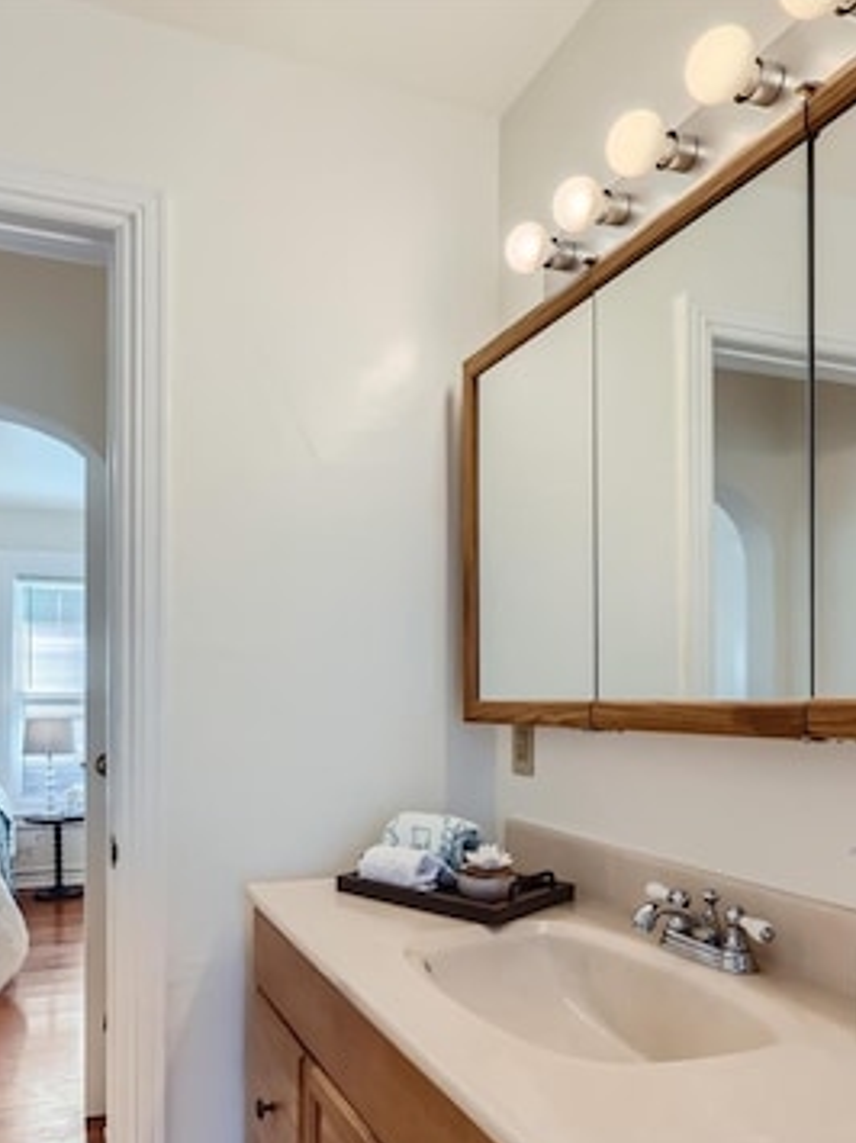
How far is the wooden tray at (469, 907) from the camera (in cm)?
136.0
